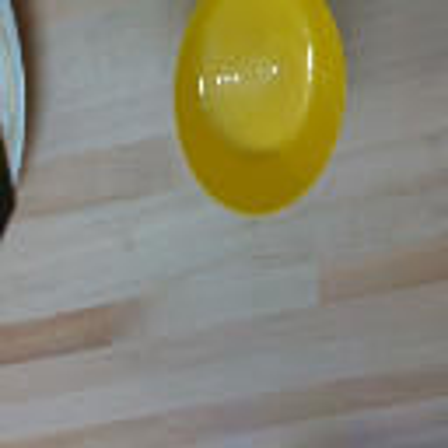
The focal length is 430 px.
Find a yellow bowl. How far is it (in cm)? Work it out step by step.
Position in the image: (260, 85)
Endpoints: (176, 106), (341, 106)
Size in the image = 341 - 176 = 165 px
Physical size ≈ 11.7 cm
Distance from the camera = focal length · physical size / size in the image = 430 · 11.7 / 165 = 30.5 cm
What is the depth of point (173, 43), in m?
0.32
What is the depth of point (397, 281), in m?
0.39
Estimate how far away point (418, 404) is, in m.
0.45
